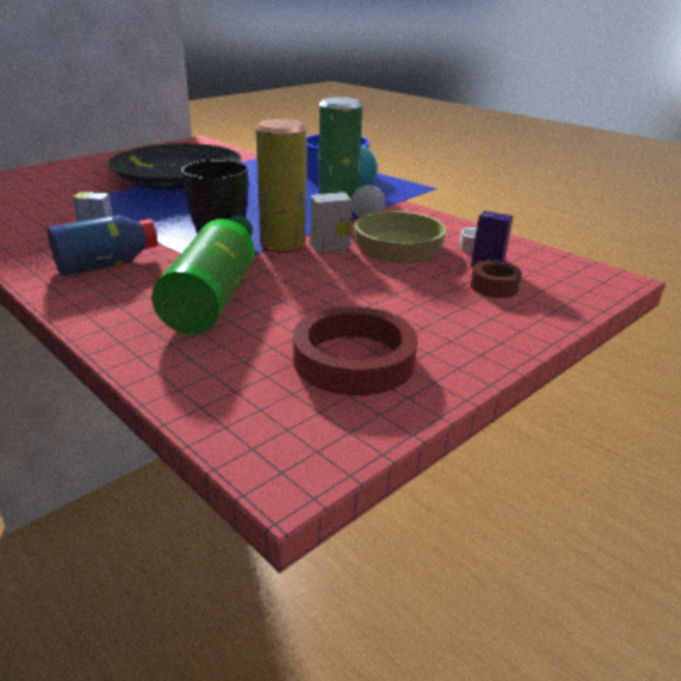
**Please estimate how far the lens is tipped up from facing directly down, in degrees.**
60°

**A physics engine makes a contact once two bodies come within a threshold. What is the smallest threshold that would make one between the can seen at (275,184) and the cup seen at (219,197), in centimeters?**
1.6 cm

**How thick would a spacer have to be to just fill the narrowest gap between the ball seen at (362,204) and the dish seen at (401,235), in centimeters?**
2.3 cm

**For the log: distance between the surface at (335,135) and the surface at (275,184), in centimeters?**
15.0 cm

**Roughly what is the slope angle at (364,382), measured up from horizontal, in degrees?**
90°

